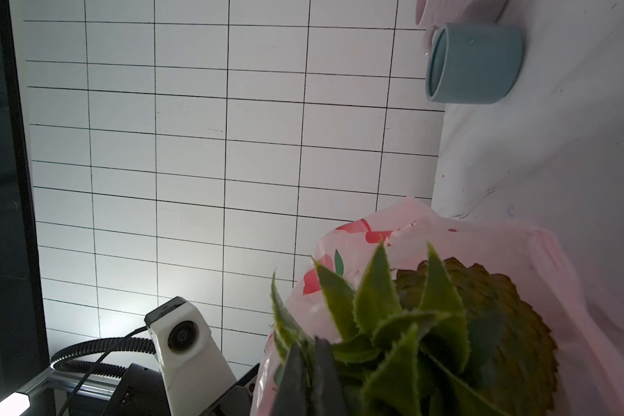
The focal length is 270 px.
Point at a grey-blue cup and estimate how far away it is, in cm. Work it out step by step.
Pixel: (476, 55)
Edge pixels: (428, 63), (521, 64)
Size in pixels = √((521 − 428)² + (64 − 63)²) = 93 px
Real size ≈ 9.8 cm
Depth = focal length × real size / size in pixels = 270 × 9.8 / 93 = 28.5 cm
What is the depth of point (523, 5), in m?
0.273
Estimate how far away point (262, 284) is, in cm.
62.5
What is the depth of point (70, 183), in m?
0.653
